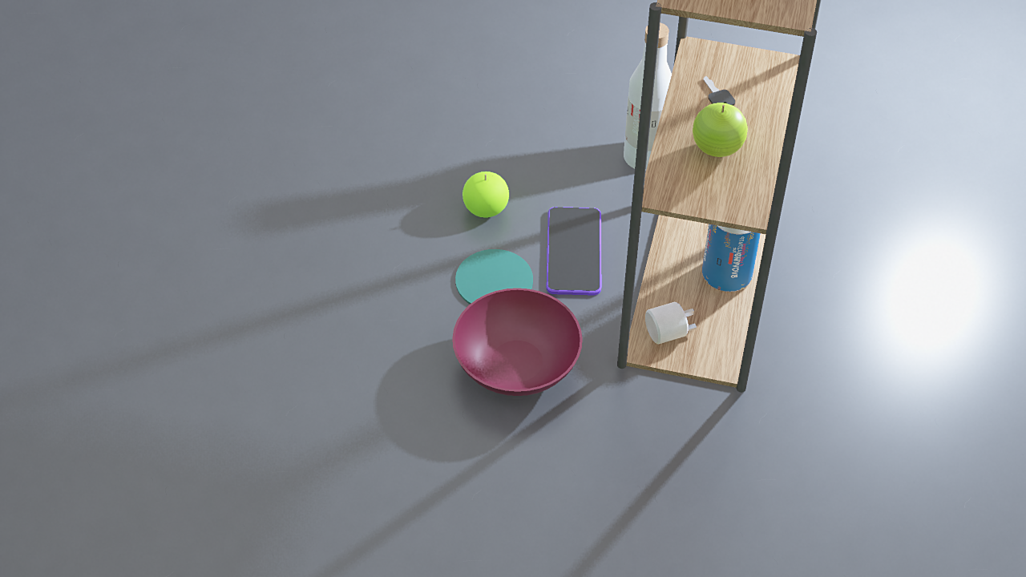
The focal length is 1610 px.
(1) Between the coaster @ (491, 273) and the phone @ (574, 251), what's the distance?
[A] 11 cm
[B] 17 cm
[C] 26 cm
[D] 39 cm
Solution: [A] 11 cm
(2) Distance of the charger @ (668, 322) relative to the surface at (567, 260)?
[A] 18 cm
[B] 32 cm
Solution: [A] 18 cm
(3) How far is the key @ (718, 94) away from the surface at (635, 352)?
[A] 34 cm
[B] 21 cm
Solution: [A] 34 cm
